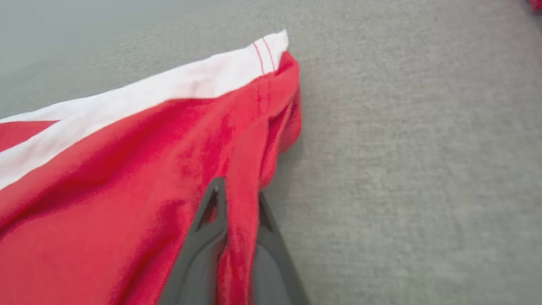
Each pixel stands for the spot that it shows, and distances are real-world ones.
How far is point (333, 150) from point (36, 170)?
0.137m

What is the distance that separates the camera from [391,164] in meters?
0.116

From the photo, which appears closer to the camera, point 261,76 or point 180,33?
point 261,76

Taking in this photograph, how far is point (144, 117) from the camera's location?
13.5 cm

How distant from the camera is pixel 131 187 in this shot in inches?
4.97

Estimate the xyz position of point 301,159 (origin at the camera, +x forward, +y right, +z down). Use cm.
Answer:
(12.6, 1.2, 0.3)

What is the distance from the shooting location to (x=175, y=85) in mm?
152

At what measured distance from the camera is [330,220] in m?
0.107

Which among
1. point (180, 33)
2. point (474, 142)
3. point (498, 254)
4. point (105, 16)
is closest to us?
point (498, 254)

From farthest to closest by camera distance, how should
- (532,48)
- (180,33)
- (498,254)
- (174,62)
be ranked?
(180,33)
(174,62)
(532,48)
(498,254)

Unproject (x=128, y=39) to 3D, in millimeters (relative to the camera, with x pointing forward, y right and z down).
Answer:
(271, -133, -106)

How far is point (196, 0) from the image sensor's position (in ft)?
1.797

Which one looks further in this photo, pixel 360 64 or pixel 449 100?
pixel 360 64

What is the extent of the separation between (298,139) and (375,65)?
56mm

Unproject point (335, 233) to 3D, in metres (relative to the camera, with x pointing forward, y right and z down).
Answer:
(0.104, 0.022, 0.028)

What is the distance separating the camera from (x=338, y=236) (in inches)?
4.07

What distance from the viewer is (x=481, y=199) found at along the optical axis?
0.102m

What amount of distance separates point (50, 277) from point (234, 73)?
4.79 inches

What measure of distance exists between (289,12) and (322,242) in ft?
0.557

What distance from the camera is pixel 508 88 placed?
127 millimetres

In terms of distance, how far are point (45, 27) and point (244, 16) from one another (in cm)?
62.7

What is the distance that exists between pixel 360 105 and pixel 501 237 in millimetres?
71

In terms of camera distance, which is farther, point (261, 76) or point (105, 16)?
point (105, 16)
